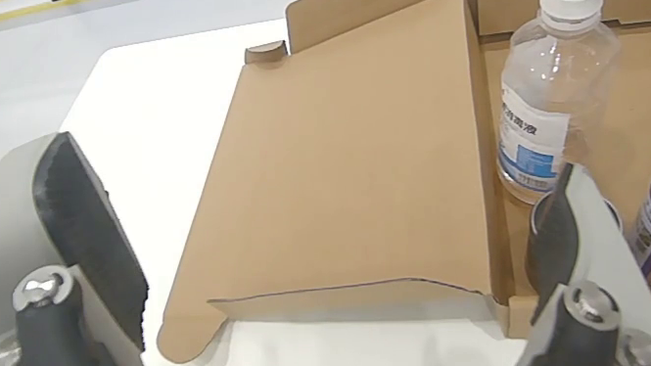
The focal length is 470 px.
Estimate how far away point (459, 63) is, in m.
0.389
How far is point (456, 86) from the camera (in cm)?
37.6
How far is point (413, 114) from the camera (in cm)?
38.3
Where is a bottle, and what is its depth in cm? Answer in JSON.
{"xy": [555, 92], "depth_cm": 26.3}
